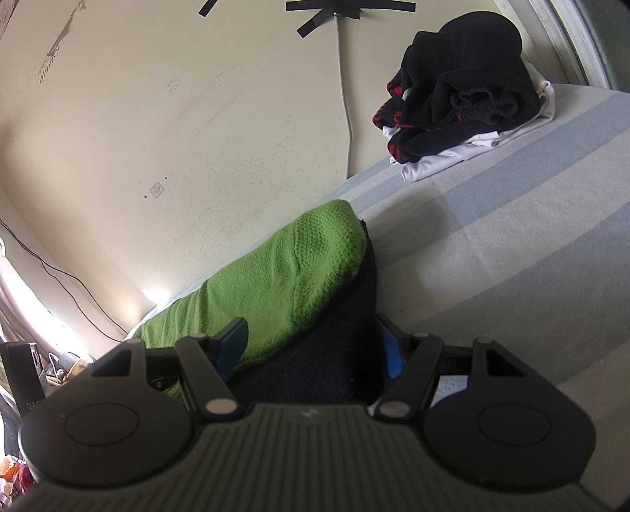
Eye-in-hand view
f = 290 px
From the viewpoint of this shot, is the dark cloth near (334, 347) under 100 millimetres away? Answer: No.
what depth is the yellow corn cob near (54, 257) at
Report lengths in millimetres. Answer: I don't see the yellow corn cob anywhere in the frame.
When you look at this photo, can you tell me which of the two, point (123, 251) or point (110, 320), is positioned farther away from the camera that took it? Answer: Point (110, 320).
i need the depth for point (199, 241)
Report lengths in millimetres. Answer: Approx. 610 millimetres.
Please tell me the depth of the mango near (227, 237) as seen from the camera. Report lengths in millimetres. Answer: I don't see a mango.
